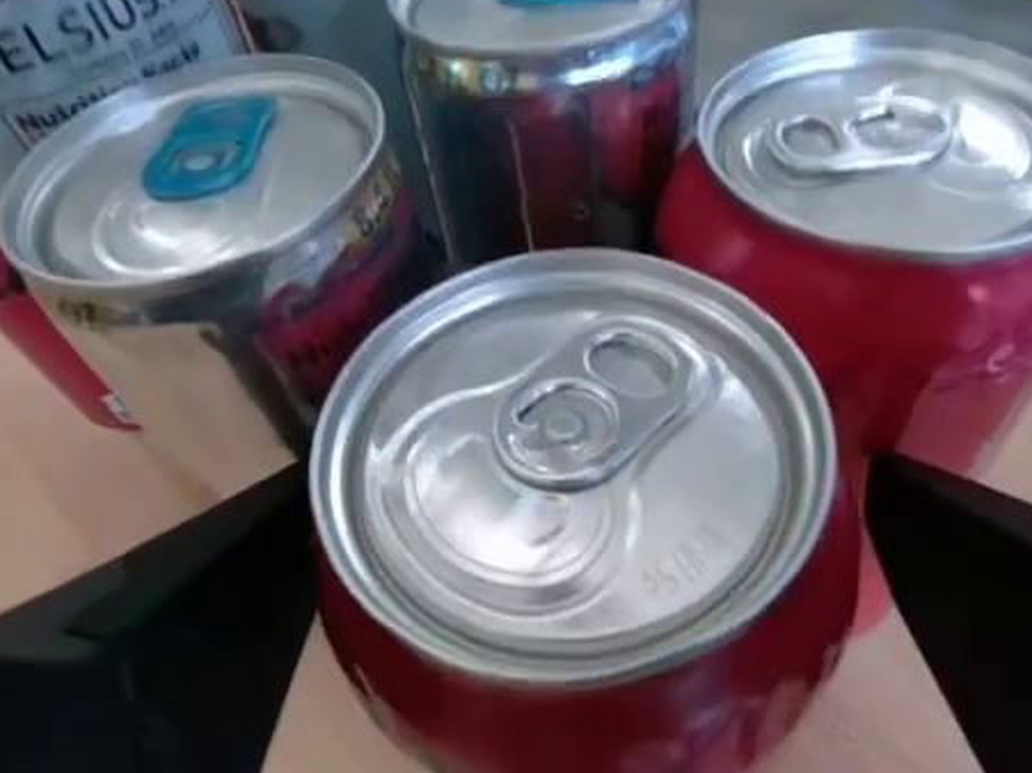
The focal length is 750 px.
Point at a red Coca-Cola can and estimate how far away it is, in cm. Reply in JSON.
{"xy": [891, 181], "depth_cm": 9.4}
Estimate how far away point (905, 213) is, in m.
0.091
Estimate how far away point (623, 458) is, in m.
0.079
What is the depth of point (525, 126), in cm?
11.9
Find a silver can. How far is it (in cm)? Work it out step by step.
Pixel: (211, 238)
Endpoints: (91, 360), (383, 131)
Apparent span = √((383 − 91)² + (360 − 131)²) = 371 px
Real span ≈ 4.9 cm
Distance from the camera = focal length × real span / apparent span = 750 × 4.9 / 371 = 9.9 cm
